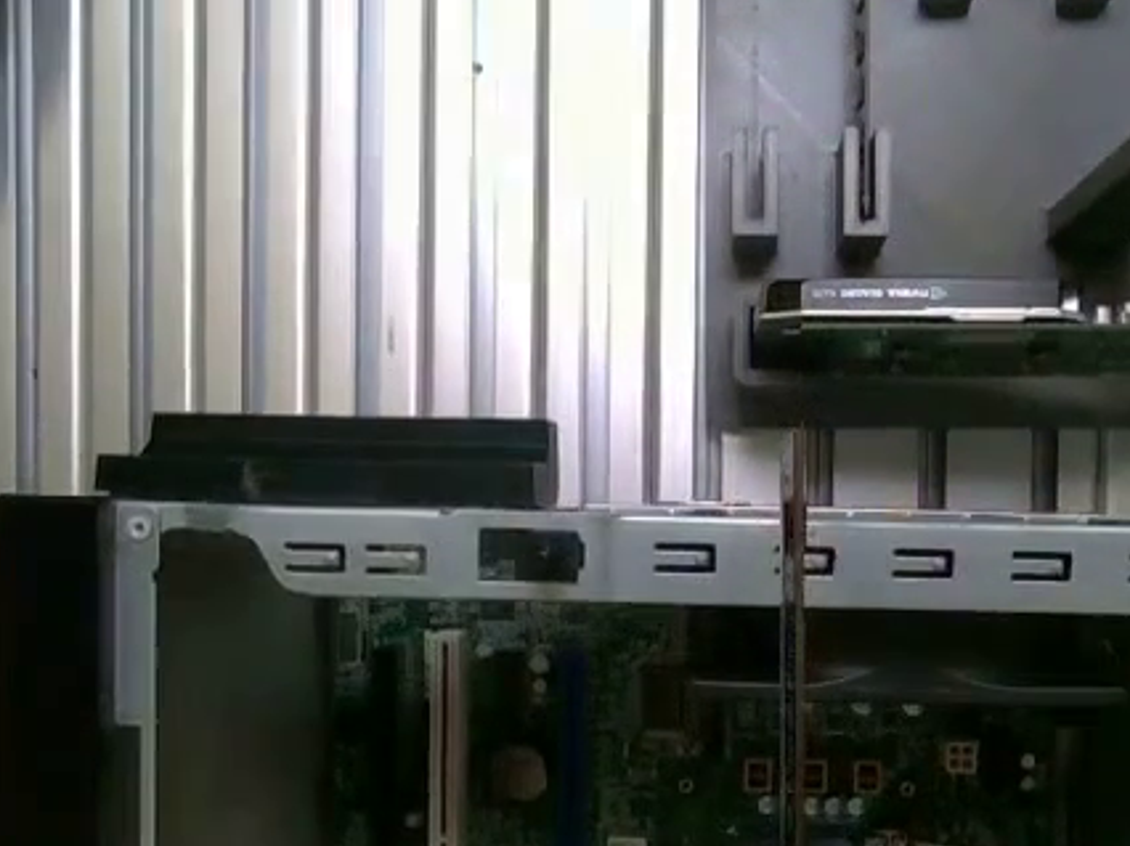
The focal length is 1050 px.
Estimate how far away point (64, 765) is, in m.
0.197
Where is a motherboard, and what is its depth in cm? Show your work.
Position in the image: (553, 778)
Endpoints: (335, 813), (1059, 804)
Span in pixels = √((1059 − 335)² + (813 − 804)²) = 724 px
Actual span ≈ 24.5 cm
Distance from the camera = focal length × actual span ÷ span in pixels = 1050 × 24.5 ÷ 724 = 35.5 cm
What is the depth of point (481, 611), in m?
0.352
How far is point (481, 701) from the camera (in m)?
0.351
